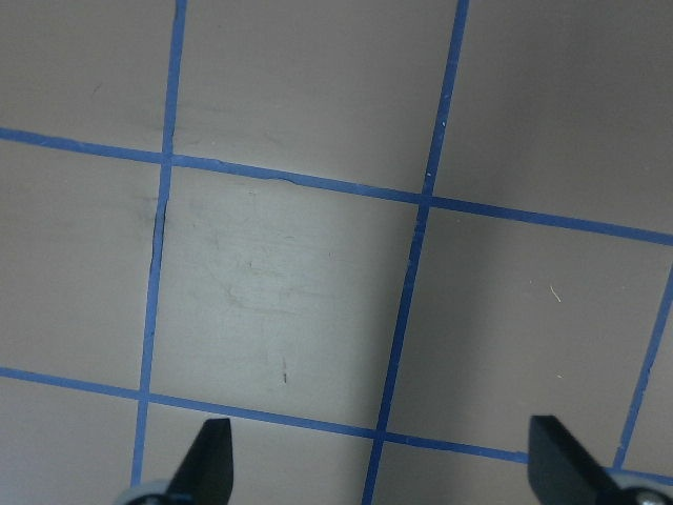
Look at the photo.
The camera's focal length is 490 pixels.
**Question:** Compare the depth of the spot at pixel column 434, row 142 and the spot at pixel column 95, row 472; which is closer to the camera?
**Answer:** The spot at pixel column 434, row 142.

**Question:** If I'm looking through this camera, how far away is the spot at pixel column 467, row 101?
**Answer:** 0.430 metres.

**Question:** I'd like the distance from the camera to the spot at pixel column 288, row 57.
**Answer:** 0.428 metres.

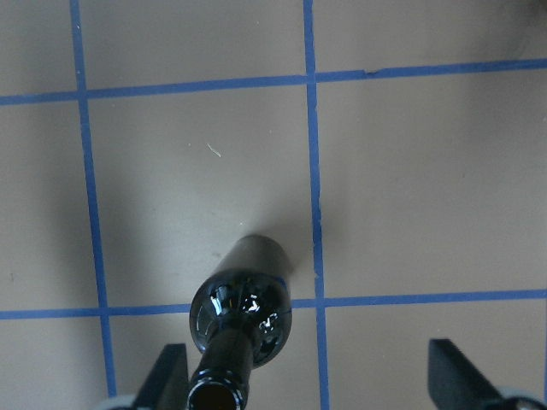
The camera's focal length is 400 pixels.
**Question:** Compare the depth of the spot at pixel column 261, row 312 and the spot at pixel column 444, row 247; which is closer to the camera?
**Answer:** The spot at pixel column 261, row 312.

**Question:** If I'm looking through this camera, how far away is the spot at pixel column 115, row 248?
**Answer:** 0.433 metres.

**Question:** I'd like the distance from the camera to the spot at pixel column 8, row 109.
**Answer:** 0.421 metres.

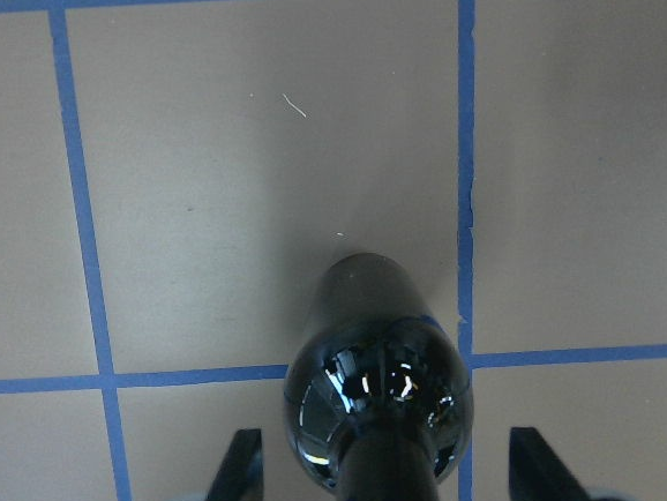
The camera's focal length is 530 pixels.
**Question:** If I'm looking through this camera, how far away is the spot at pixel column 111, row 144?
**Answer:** 0.333 metres.

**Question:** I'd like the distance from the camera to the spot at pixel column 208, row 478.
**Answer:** 0.377 metres.

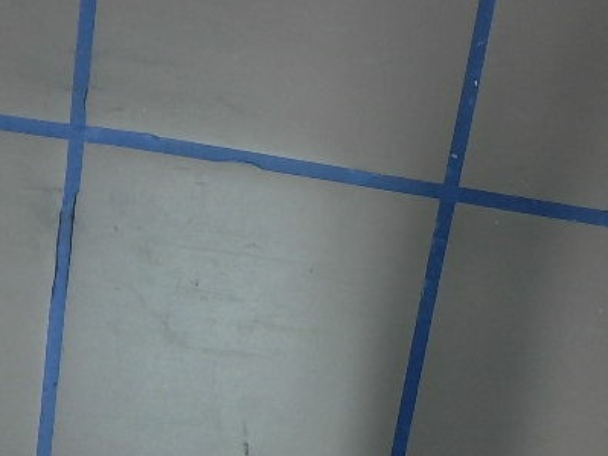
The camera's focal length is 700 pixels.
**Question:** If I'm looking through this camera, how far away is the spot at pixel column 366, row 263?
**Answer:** 0.457 metres.

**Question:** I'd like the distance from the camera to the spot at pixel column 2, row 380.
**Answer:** 0.482 metres.

